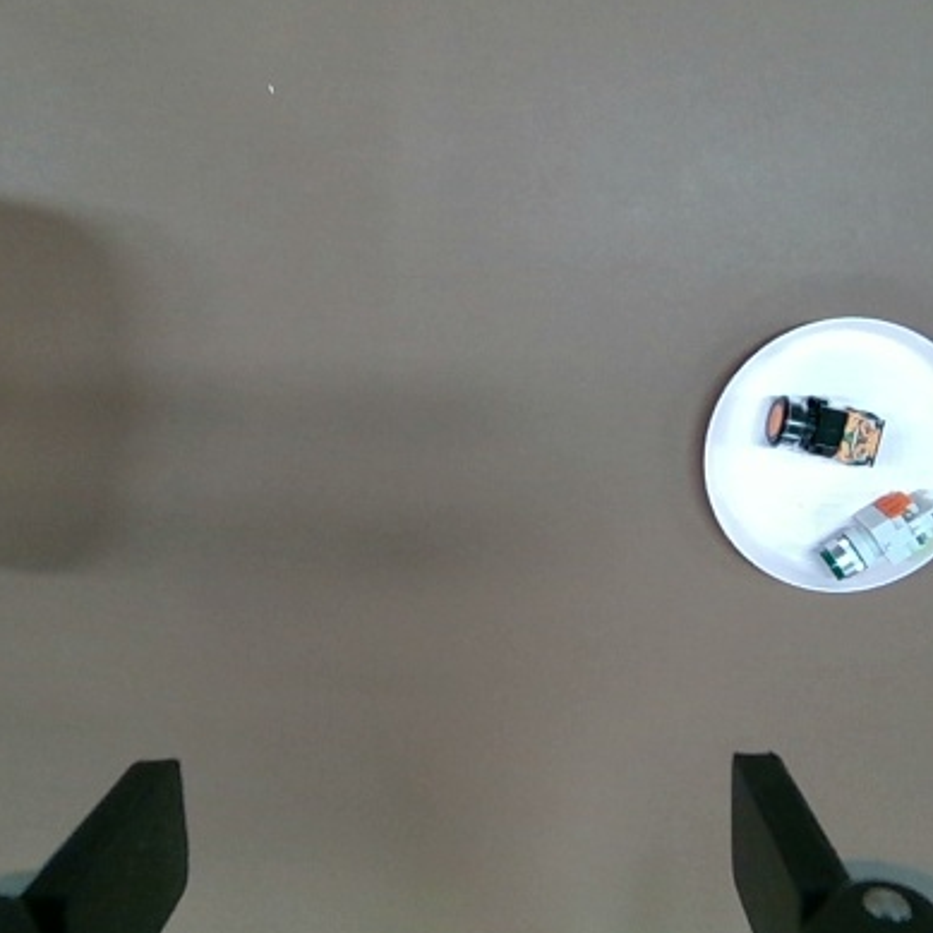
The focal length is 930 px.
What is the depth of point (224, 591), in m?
0.661
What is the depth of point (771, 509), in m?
0.630
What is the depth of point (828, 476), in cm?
62.5
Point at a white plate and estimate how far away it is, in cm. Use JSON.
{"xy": [778, 497], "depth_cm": 62.9}
